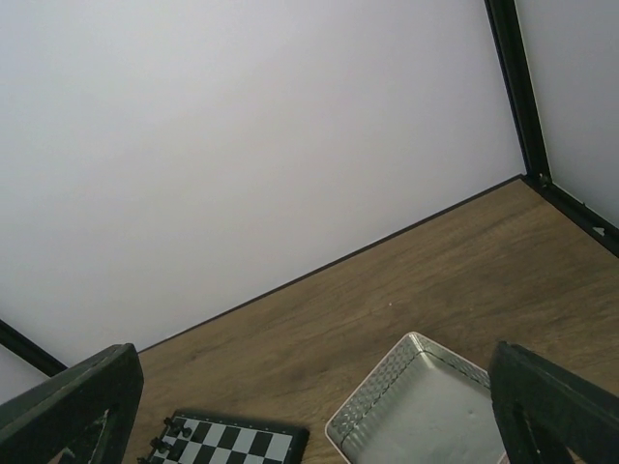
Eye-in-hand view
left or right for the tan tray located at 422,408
right
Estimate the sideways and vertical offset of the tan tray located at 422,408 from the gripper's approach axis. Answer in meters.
right 0.136 meters, down 0.321 meters
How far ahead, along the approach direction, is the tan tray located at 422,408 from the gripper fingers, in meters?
0.256 meters
